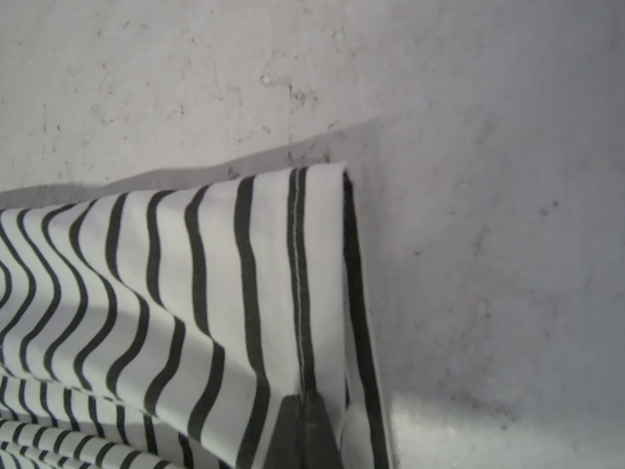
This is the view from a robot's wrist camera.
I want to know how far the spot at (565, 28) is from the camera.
Depth: 7.6 cm.
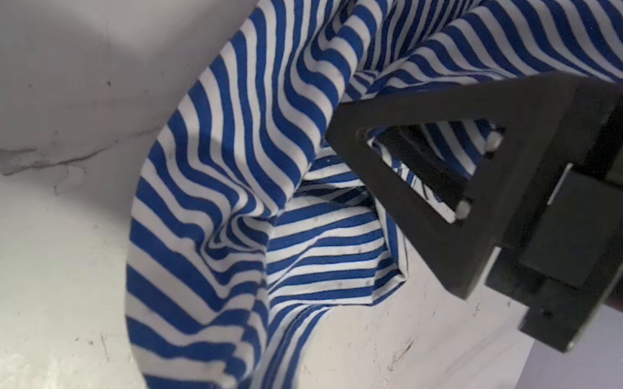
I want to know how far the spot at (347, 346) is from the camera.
Depth: 28.6 cm.
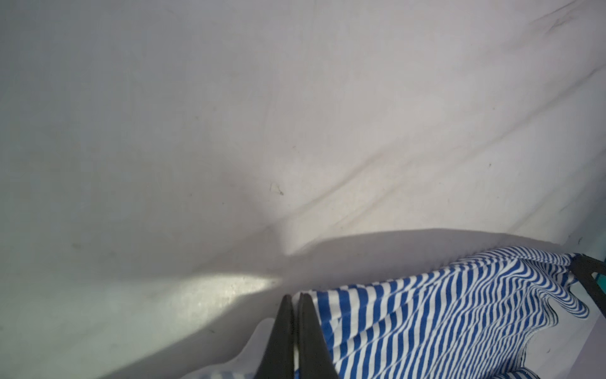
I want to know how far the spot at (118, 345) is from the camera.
Depth: 8.6 cm.
